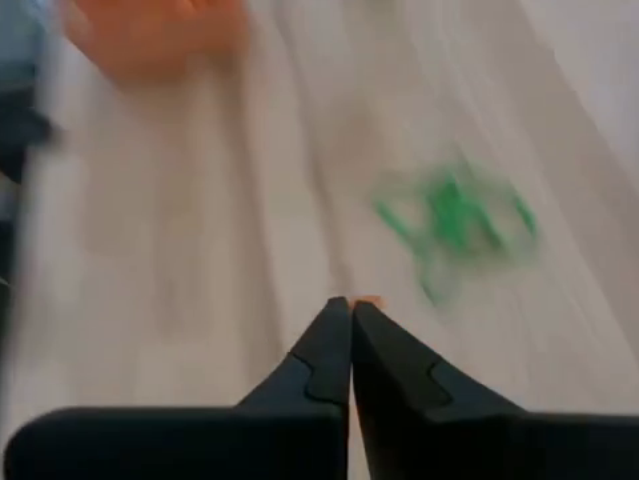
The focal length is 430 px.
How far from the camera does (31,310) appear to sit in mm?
292

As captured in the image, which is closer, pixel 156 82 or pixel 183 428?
pixel 183 428

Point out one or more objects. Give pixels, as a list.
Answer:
- green rubber bands [457, 222]

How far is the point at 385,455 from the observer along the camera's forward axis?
7.5 cm

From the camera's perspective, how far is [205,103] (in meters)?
0.355

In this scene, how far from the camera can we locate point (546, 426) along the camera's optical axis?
35 mm

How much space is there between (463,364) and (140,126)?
0.991 ft

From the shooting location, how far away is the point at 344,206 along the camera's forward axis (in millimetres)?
295

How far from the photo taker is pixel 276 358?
0.838ft

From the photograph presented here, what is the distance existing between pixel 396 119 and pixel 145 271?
209 mm

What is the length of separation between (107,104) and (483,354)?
0.353 metres

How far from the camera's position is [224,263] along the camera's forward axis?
28.8cm

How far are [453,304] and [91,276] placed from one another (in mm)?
242

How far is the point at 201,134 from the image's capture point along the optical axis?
341mm

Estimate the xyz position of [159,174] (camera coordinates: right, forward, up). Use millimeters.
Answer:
(-123, 329, 50)

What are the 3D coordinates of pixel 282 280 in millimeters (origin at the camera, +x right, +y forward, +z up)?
(-24, 277, -26)

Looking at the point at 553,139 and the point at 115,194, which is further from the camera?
the point at 115,194

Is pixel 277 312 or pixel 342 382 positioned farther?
pixel 277 312
